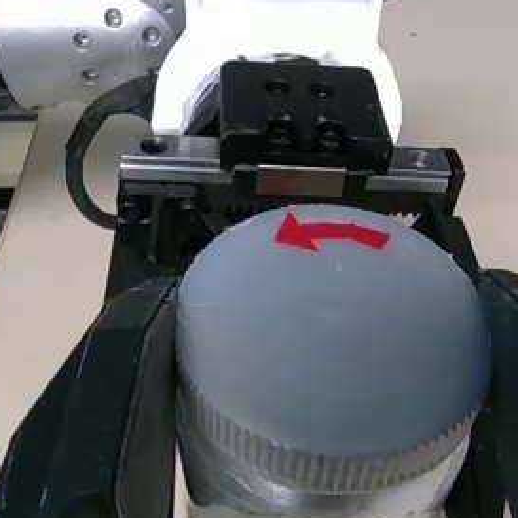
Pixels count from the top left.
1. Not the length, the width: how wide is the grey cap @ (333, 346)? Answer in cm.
about 4.9 cm
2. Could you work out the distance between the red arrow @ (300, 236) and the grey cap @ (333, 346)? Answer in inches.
about 0.9 in
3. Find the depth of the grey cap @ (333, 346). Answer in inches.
about 4.5 in
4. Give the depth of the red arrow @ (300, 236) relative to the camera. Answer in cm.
about 12.8 cm
